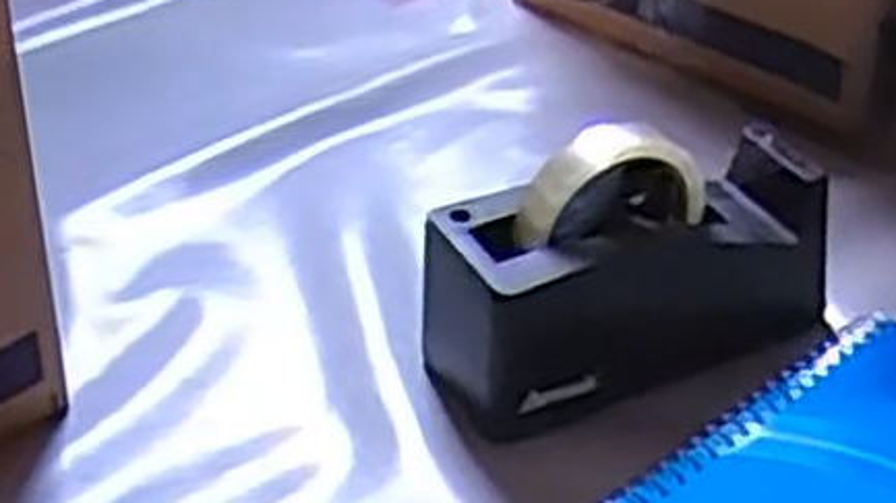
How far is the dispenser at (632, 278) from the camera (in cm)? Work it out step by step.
Edges: (422, 338), (827, 231)
Physical size ≈ 20.7 cm
Apparent size = √((827 - 422)² + (338 - 231)²) = 419 px
Focal length ≈ 1520 px
Distance = focal length × physical size / apparent size = 1520 × 20.7 / 419 = 75.1 cm
